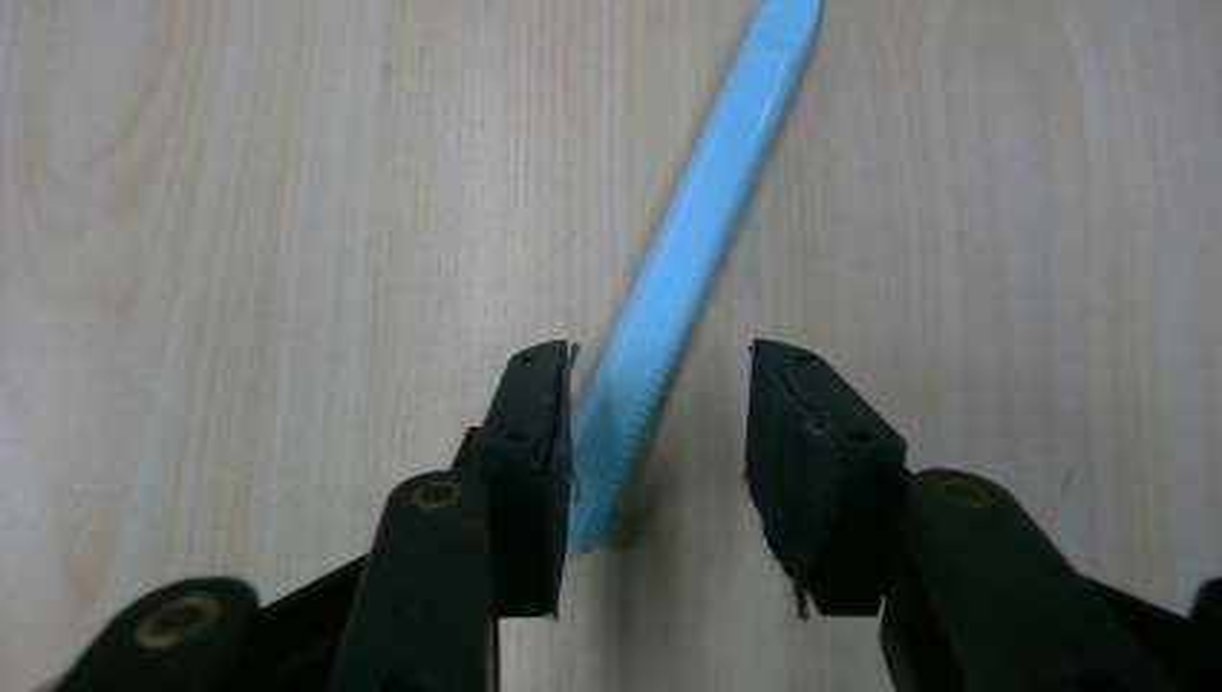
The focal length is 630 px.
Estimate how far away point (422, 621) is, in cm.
5.1
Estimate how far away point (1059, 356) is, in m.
0.117
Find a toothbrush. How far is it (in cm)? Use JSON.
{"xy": [693, 272], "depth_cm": 11.8}
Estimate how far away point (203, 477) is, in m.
0.123
